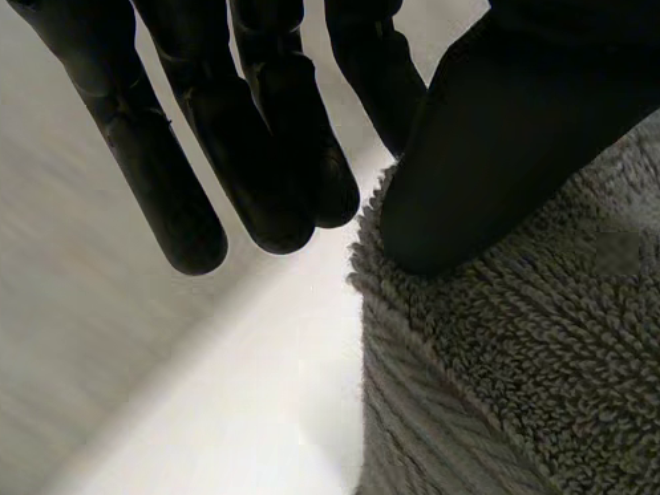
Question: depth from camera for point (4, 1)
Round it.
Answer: 0.50 m

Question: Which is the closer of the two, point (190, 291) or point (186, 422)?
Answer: point (186, 422)

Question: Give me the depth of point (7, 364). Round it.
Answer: 0.54 m

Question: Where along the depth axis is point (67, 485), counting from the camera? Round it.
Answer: 0.58 m

